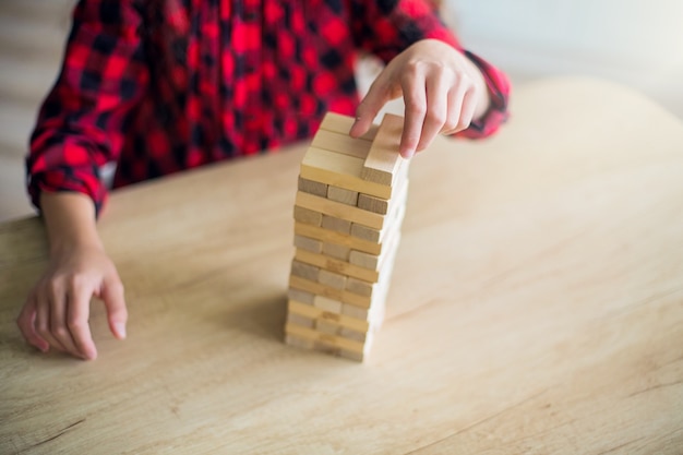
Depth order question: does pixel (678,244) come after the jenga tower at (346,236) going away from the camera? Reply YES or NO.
YES
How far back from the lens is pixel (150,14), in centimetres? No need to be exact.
113 cm
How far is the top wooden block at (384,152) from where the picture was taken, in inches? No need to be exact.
33 in
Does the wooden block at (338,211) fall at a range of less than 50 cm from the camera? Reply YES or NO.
NO
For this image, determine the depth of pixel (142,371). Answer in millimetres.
917 mm
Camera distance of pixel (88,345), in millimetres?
918 mm
